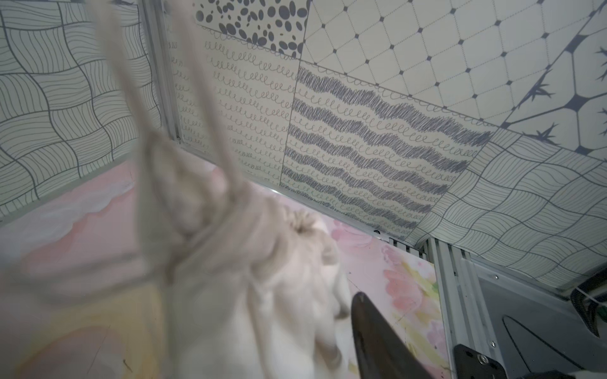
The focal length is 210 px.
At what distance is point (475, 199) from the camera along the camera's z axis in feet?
1.39

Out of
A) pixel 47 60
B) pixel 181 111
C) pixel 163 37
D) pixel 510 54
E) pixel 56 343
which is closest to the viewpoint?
pixel 56 343

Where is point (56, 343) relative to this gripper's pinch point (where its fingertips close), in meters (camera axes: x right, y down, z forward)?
(-0.286, 0.125, 0.154)

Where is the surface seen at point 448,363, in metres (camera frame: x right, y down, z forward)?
(0.227, 0.255, 0.323)

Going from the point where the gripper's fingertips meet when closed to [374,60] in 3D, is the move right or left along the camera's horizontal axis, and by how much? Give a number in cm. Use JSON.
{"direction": "right", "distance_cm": 12.6}

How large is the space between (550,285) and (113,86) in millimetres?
1021

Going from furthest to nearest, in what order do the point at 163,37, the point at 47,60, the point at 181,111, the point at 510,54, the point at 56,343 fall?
the point at 181,111
the point at 163,37
the point at 47,60
the point at 510,54
the point at 56,343

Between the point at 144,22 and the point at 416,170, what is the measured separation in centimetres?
63.6

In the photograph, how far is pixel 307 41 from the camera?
0.38 metres

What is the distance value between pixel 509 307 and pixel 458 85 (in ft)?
1.34

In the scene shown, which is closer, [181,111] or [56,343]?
[56,343]

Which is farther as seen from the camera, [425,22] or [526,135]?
[526,135]

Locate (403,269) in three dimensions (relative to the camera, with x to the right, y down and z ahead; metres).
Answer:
(0.208, 0.160, 0.428)

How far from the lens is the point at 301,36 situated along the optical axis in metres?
0.38

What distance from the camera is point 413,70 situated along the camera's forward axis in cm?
34.6

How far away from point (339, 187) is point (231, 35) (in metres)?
0.38

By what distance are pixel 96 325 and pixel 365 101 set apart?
1.664 ft

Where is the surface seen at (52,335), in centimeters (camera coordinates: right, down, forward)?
(-29.4, 17.0, 25.4)

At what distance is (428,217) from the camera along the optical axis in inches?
19.01

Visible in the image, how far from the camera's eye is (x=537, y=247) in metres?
0.43

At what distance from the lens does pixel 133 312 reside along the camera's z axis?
28.6 centimetres

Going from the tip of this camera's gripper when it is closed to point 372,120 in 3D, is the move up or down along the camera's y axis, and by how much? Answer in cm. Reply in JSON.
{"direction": "up", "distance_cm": 16.6}

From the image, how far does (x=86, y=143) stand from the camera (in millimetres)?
429

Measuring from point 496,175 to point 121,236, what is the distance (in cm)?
66.5

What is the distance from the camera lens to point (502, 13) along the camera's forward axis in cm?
27.9

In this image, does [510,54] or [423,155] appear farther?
[423,155]

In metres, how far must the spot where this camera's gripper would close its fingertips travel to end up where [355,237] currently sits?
0.39
